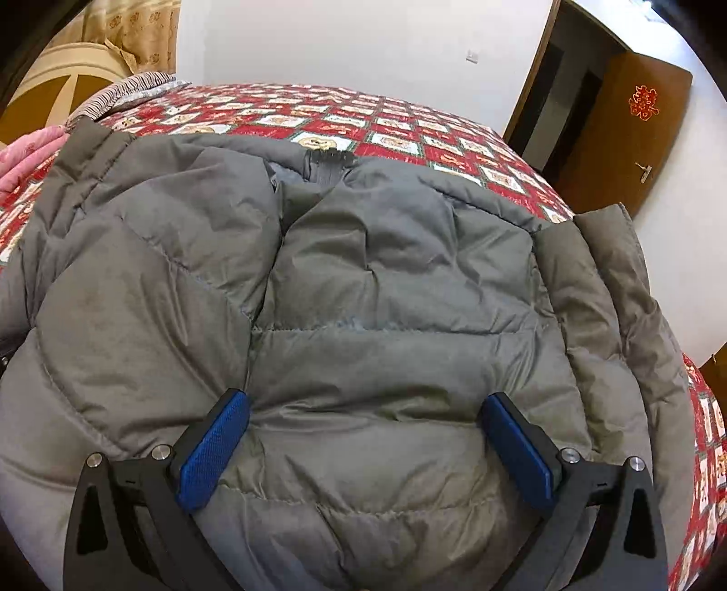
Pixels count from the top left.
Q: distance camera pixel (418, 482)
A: Close to 77 mm.
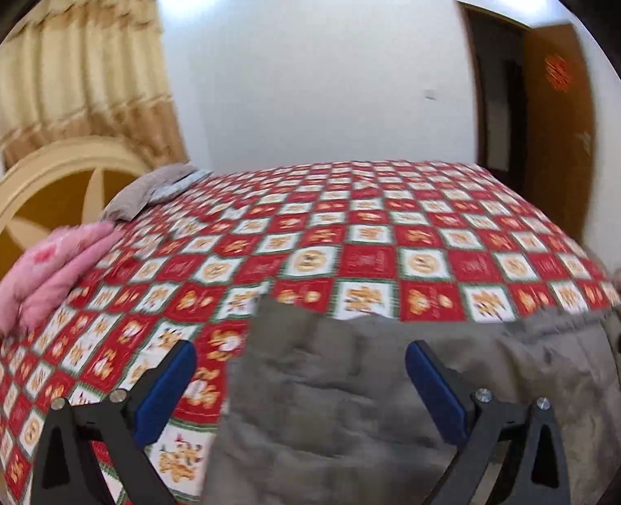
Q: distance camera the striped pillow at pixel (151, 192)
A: Close to 1023 mm.
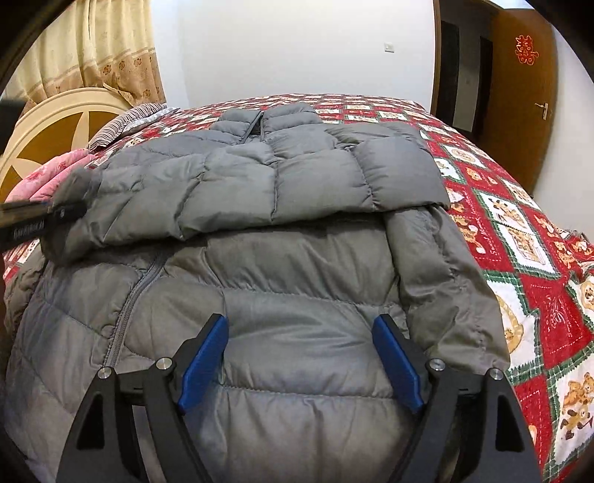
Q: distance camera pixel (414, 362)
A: Close to 69 mm.
